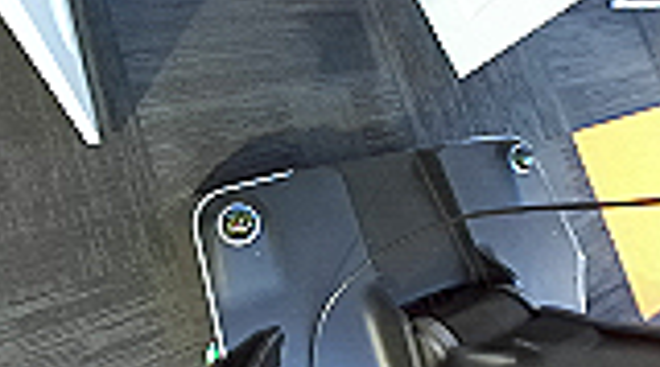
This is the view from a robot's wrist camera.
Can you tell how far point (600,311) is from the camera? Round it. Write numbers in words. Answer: one hundred thirteen centimetres
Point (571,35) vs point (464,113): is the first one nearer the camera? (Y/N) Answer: N
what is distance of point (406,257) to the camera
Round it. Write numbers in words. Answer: fifty-eight centimetres
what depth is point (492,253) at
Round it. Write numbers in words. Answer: sixty-one centimetres
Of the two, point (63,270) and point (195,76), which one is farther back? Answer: point (195,76)
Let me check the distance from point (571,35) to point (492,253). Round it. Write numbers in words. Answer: one hundred seventeen centimetres
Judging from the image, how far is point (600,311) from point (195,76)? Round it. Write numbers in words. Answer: one hundred thirty-two centimetres
